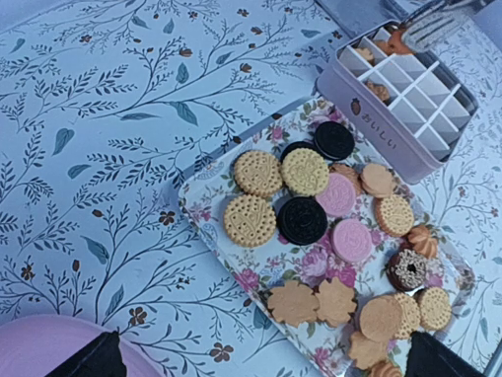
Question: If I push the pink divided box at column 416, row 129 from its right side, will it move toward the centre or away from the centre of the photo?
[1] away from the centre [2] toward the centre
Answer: 2

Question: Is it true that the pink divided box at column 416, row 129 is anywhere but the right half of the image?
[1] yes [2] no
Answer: 2

